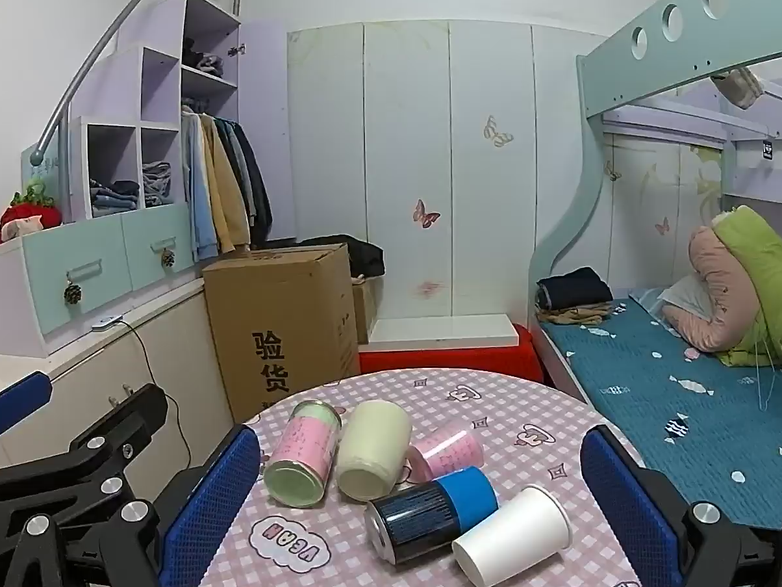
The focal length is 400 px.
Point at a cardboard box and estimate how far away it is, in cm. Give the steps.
Pixel: (365, 308)
Opposite edges: (362, 280), (368, 339)
Span in pixels = √((368 - 362)² + (339 - 280)²) = 59 px
Real span ≈ 24.5 cm
Distance from the camera = focal length × real span / span in pixels = 400 × 24.5 / 59 = 166.1 cm
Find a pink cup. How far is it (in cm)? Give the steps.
Pixel: (448, 449)
Opposite edges: (409, 461), (480, 440)
Span in pixels = √((480 - 409)² + (461 - 440)²) = 74 px
Real span ≈ 8.1 cm
Distance from the camera = focal length × real span / span in pixels = 400 × 8.1 / 74 = 43.8 cm
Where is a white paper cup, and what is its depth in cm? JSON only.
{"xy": [531, 528], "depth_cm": 28.6}
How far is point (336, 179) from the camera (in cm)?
175.9
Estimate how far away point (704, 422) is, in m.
0.877
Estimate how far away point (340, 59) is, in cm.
156.9
